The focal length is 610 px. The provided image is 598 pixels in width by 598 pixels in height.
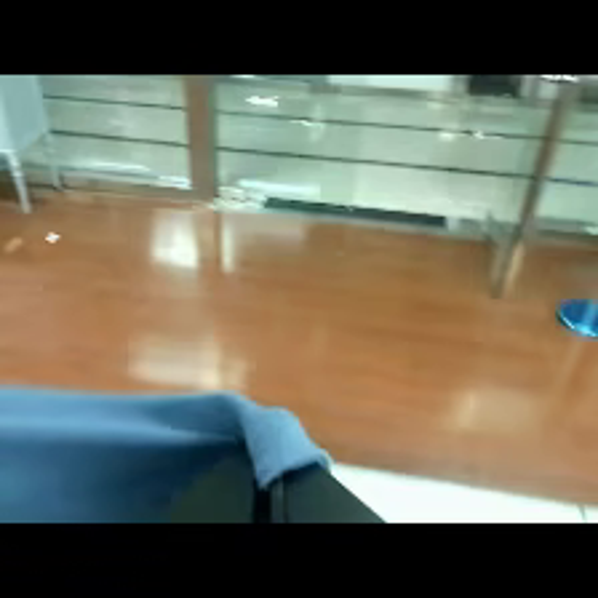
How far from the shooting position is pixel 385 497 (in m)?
0.862

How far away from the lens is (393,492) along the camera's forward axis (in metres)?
0.870
